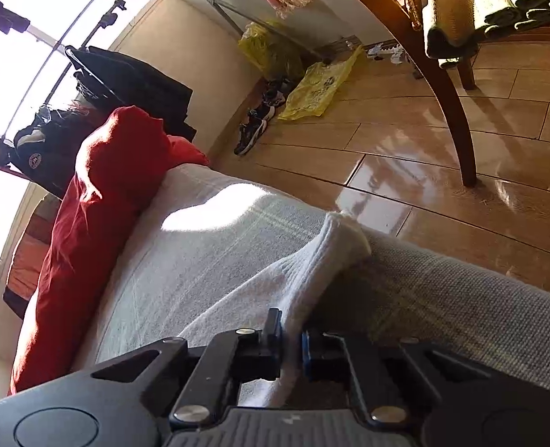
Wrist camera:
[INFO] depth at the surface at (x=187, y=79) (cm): 209.1
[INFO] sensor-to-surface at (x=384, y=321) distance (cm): 12.8
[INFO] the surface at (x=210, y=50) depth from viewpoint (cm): 210.3
